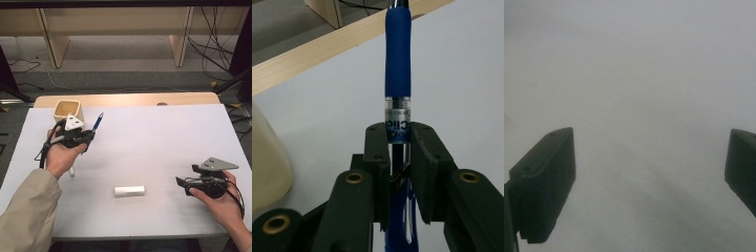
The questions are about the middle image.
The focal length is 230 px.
In this image, the point at <265, 183> is behind the blue pen seen at <396, 68> by roughly 8.0 cm.
Comparing the point at <257, 45> and the point at <252, 90>, the smaller distance from the camera belongs to the point at <252, 90>.
The point at <478, 191> is at a depth of 6.2 cm.
The camera sees the point at <316, 82> at a depth of 30.3 cm.
Seen from the camera, the point at <303, 54> lies further off than the point at <370, 70> by about 7.0 cm.
The blue pen seen at <396, 68> and the point at <265, 183> are 13.8 cm apart.
